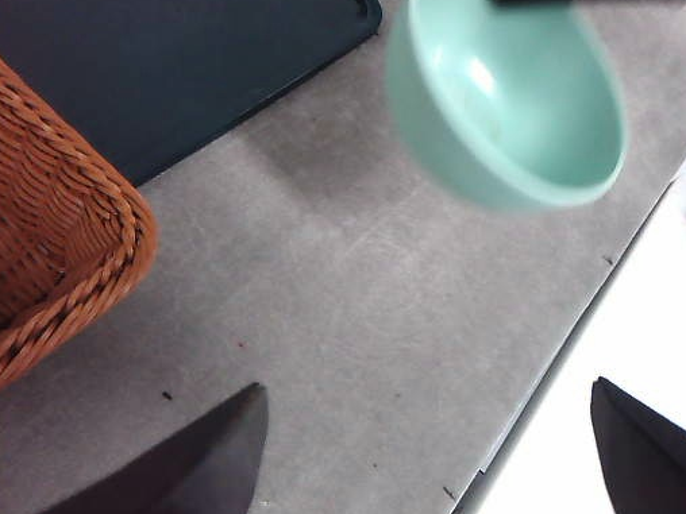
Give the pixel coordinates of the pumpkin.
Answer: I can't spot any pumpkin.
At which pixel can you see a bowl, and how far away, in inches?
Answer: (531,88), 13.7 in
